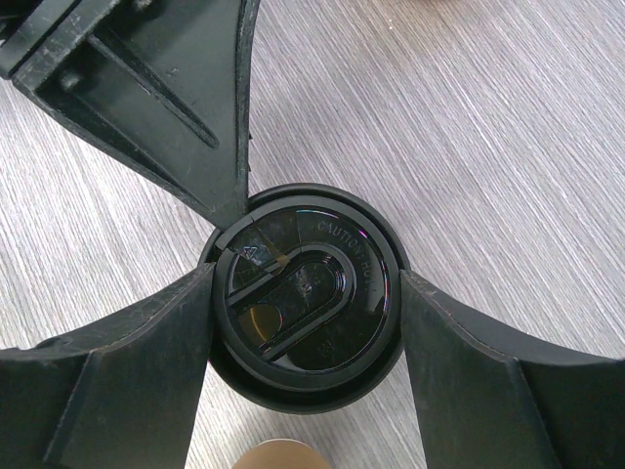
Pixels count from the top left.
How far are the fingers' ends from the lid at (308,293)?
Roughly 0.4 in.
